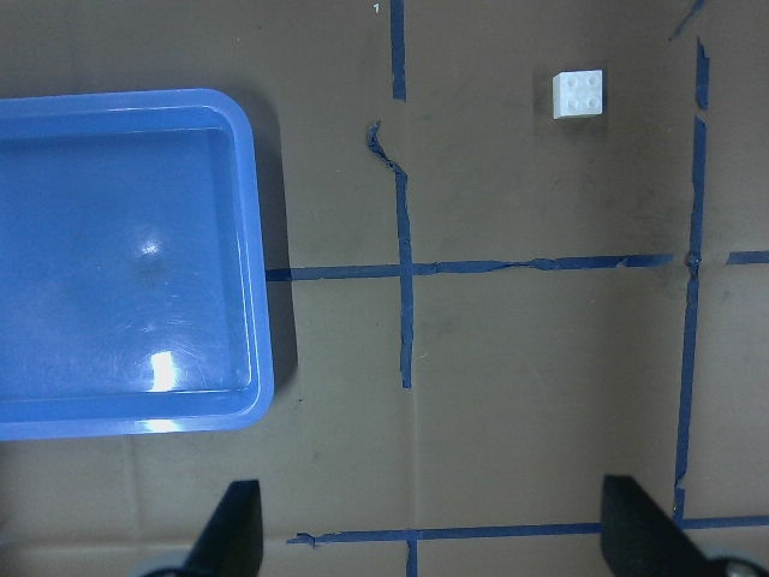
I need to move sideways to line up with the blue tray located at (135,329), and the move is 22.4 centimeters left.
The blue tray located at (135,329) lies at roughly 47.0 centimeters from the camera.
